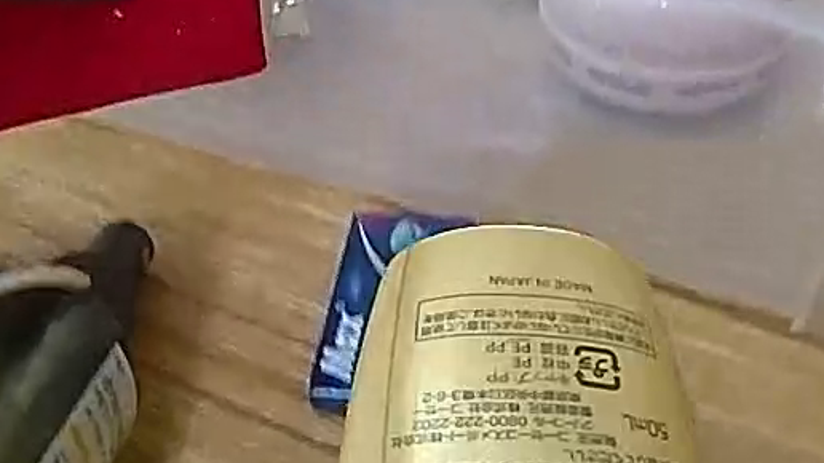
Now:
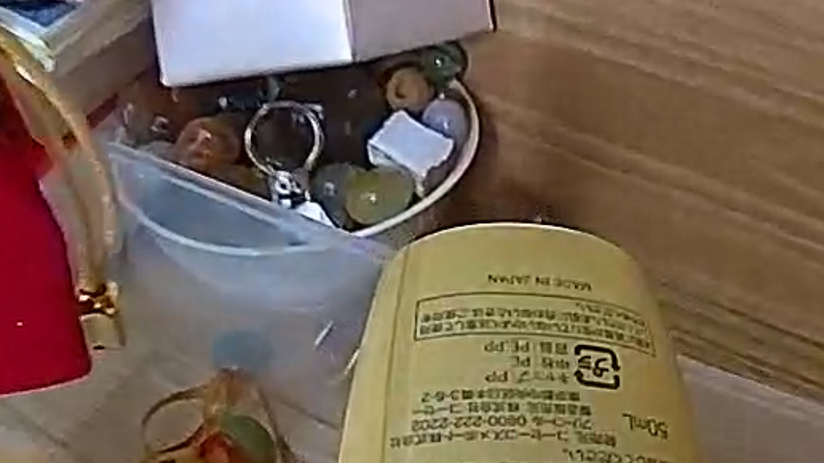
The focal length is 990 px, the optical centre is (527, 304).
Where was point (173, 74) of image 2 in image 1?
out of view
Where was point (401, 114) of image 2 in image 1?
out of view
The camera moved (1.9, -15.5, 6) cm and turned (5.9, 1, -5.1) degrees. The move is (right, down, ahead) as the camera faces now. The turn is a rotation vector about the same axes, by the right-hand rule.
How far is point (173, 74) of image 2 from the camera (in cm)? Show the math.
Same point in image 1: out of view, so can't triangulate
Depth by eye ≈ 26.6 cm
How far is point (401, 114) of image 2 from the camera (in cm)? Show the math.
Same point in image 1: out of view, so can't triangulate
Depth by eye ≈ 27.8 cm
